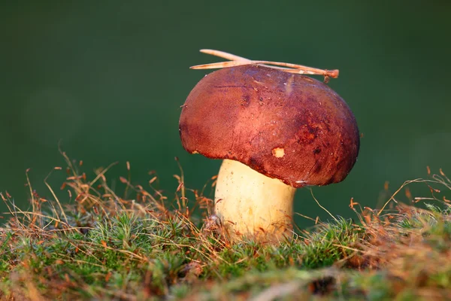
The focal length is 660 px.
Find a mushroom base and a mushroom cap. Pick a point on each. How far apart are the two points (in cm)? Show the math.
Mushroom base: pixel (253, 202), depth ≈ 22.9 cm
Mushroom cap: pixel (272, 125), depth ≈ 20.9 cm
Difference in the image plane ≈ 2.7 cm
Depth difference = 22.9 − 20.9 = 2.0 cm
Straight-line distance = √(difference in the image plane² + depth difference²) = √(2.7² + 2.0²) = 3.4 cm
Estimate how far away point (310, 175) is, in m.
0.216
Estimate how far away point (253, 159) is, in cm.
21.1
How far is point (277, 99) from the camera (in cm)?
21.1
